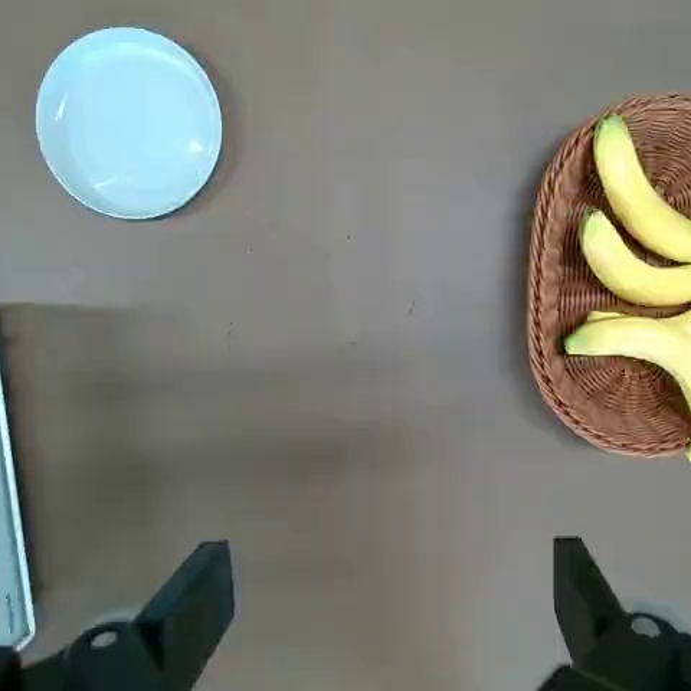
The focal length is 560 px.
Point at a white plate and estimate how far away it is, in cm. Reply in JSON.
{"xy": [127, 104], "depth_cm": 56.4}
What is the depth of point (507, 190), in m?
0.582
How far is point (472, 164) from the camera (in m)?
0.579
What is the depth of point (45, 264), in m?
0.585
